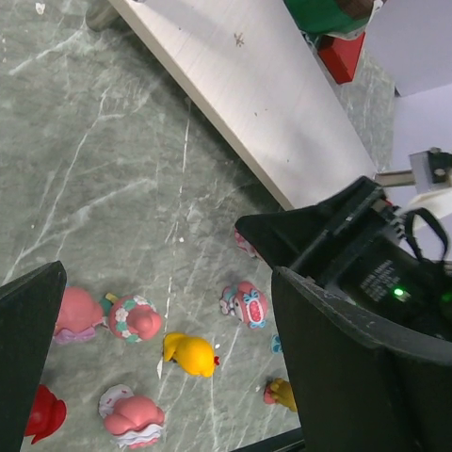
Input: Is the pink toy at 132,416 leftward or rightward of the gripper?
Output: Left.
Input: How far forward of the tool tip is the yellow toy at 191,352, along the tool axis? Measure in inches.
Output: About 2.2 inches.
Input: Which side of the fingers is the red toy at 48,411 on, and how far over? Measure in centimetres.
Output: Left by 9.1 centimetres.
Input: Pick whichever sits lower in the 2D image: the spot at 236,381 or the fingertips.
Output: The spot at 236,381.
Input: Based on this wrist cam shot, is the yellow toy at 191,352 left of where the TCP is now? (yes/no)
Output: No.
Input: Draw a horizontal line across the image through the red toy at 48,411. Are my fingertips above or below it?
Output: Above.
